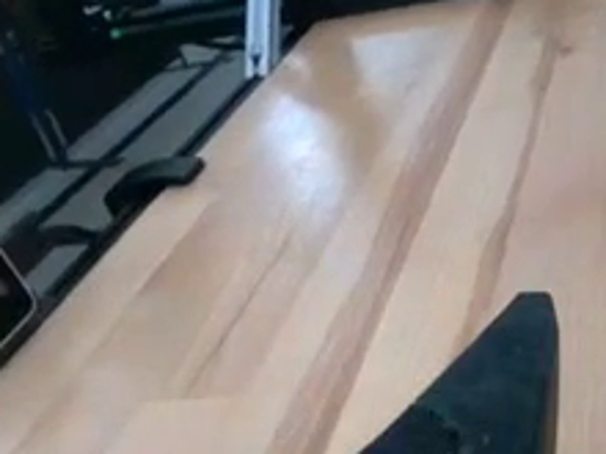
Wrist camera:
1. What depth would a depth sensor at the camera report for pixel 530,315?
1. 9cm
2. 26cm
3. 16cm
1
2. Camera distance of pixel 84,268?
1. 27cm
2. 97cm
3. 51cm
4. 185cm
3
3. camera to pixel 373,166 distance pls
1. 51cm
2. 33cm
1
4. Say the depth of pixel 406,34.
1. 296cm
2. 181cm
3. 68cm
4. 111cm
3
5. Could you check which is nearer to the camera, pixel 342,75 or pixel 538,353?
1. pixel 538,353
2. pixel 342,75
1
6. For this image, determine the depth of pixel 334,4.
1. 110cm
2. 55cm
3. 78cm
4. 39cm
3
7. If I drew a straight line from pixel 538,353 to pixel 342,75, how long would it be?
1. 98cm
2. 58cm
2
